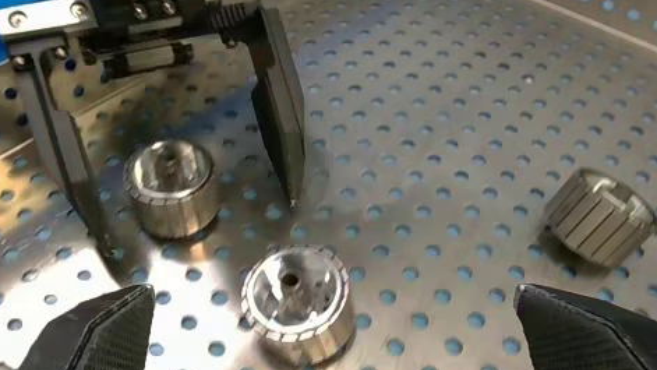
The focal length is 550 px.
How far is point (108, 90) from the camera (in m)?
0.269
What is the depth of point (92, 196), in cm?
19.1
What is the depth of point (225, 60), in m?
0.291
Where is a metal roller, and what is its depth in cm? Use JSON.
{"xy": [596, 215], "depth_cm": 20.2}
